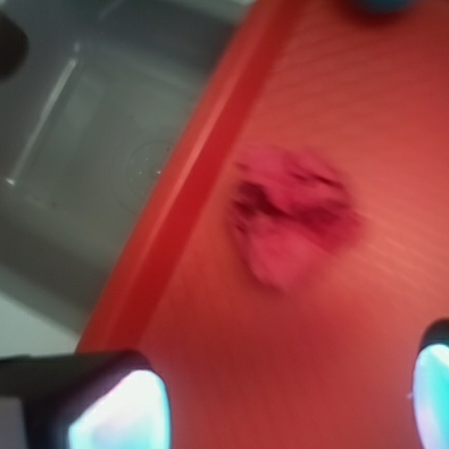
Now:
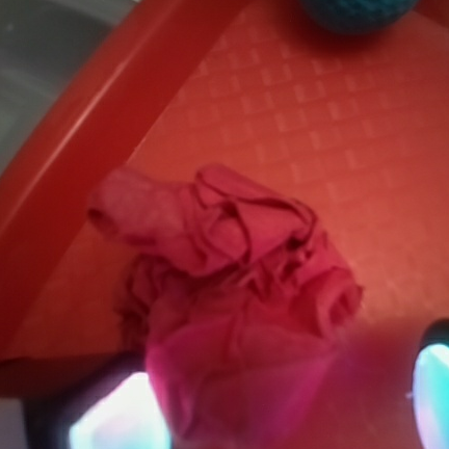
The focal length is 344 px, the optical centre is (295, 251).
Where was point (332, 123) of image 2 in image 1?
[375, 72]
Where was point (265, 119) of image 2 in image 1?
[333, 73]
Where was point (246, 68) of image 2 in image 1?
[317, 41]
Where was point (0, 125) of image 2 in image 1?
[121, 98]
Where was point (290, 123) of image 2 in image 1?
[349, 74]
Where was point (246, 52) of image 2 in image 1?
[316, 31]
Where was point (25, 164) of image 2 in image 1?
[205, 112]
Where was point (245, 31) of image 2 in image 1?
[313, 17]
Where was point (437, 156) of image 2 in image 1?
[443, 86]
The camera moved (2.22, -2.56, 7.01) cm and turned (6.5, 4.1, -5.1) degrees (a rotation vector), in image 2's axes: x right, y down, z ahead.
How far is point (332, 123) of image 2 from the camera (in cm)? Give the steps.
In image 1: (375, 72)
Lens distortion: too large to triangulate
Estimated depth ≈ 10.3 cm
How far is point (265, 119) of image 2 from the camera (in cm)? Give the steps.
In image 1: (333, 73)
Lens distortion: small
With the camera's turn undone = (333, 73) rotated by (-6.5, -4.1, 5.1) degrees = (320, 124)
Disparity in x = 320 - 265 = 55 px
Pixels from centre = 320 - 295 = 25 px
Depth = (focal length · move right - pixels from centre · move ahead) / disparity = (344 · 2.22 - 25 · 7.01) / 55 = (763.68 - 175.25) / 55 = 588.43 / 55 = 10.7 cm
